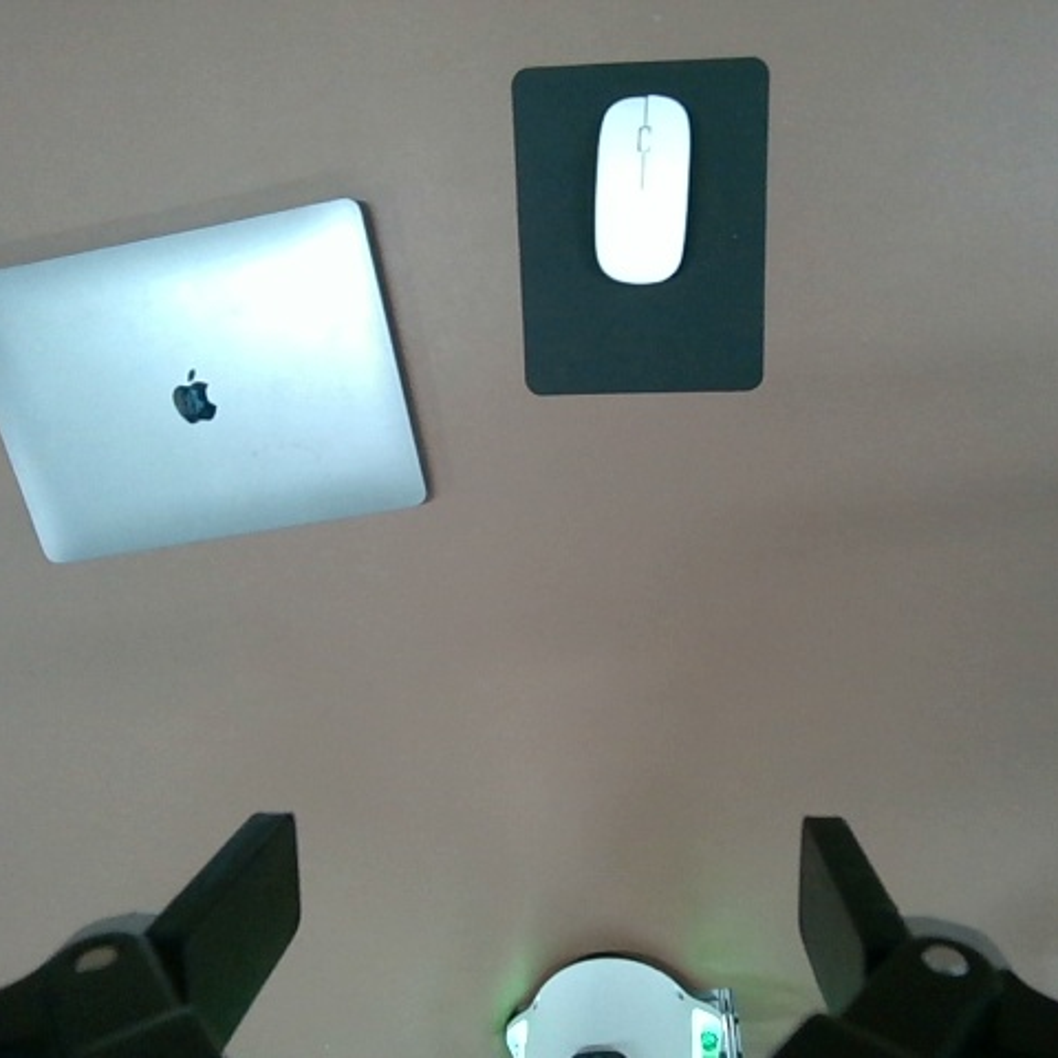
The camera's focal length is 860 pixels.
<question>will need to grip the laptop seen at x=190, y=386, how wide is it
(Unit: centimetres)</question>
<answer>21.1cm</answer>
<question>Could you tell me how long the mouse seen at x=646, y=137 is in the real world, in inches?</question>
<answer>4.4in</answer>
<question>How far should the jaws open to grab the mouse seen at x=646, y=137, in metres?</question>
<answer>0.059m</answer>
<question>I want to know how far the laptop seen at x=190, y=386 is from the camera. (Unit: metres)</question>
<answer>0.602m</answer>
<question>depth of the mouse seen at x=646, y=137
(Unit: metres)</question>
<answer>0.532m</answer>
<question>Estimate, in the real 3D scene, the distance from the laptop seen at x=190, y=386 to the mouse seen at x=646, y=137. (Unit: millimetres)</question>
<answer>357mm</answer>
